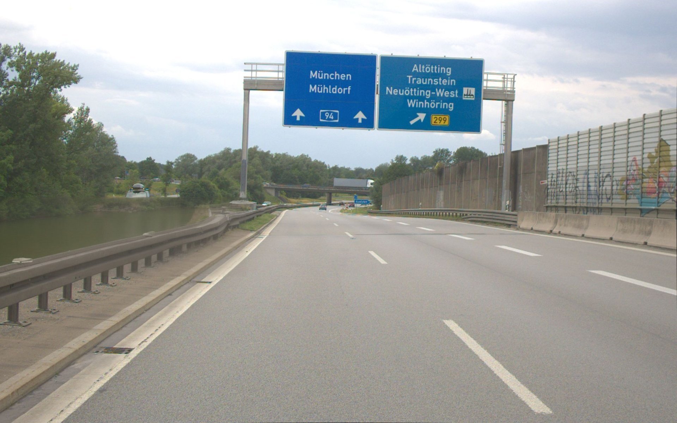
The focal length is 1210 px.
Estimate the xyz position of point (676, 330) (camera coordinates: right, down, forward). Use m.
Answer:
(3.92, 1.42, 13.93)

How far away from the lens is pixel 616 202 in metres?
46.5

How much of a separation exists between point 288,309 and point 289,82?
53686mm

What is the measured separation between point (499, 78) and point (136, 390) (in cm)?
6155

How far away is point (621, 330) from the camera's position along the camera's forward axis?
13959 mm

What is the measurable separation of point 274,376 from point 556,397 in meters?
2.42

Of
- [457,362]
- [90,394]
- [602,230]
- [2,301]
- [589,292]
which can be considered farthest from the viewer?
[602,230]

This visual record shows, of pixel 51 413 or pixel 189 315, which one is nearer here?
pixel 51 413

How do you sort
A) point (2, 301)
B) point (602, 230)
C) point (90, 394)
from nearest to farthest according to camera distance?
1. point (90, 394)
2. point (2, 301)
3. point (602, 230)

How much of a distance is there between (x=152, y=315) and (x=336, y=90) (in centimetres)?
5400

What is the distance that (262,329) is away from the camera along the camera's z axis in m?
13.7

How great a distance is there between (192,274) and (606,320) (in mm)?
8397

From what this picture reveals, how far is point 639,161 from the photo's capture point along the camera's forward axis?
142 ft

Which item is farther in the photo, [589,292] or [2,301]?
[589,292]

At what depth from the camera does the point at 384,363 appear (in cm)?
1102

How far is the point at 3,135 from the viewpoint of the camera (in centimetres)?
7626

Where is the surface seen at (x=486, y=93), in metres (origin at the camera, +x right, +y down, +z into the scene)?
(8.51, -6.42, 68.65)

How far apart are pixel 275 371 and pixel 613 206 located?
3785cm

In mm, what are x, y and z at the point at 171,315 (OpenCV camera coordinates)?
(-2063, 1344, 15107)

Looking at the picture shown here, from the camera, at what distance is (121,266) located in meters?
15.7

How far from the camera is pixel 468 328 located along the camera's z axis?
14000 mm

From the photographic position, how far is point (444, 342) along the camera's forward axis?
12597 millimetres

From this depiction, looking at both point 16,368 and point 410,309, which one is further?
point 410,309
